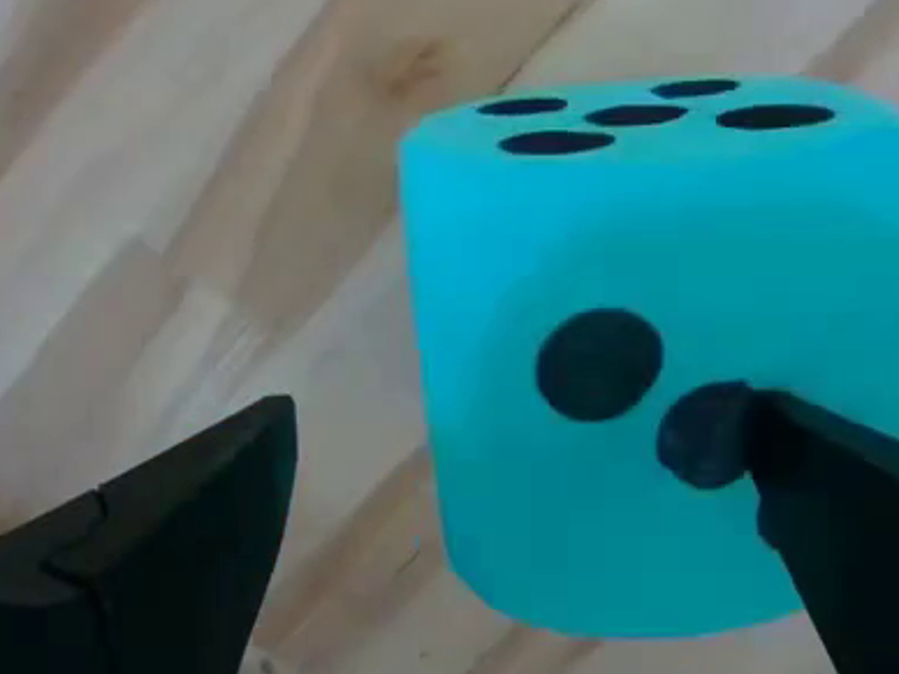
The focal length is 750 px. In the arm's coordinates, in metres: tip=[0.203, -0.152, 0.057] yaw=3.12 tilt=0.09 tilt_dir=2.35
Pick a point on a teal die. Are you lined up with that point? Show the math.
Teal die: at (684, 235)
Going straight down, the gripper lands at: (532, 422)
Error right in the picture ~ 0.017 m
Error up in the picture ~ 0.031 m
Picture right, in the arm's axes = (cos(yaw), sin(yaw)) = (cos(3.12), sin(3.12)) = (-1.000, 0.022)
Picture up, in the arm's axes = (-sin(yaw), cos(yaw)) = (-0.022, -1.000)
Move = error right * picture right + error up * picture up = 0.017 * (-1.000, 0.022) + 0.031 * (-0.022, -1.000) = (-0.018, -0.031) m
New position = tip + move = (0.203, -0.152) + (-0.018, -0.031) = (0.185, -0.183) m
Length of the move = sqrt((-0.018)**2 + (-0.031)**2) = 0.036 m
Lined up (within 0.02 m)? 0.036 >= 0.02, so no
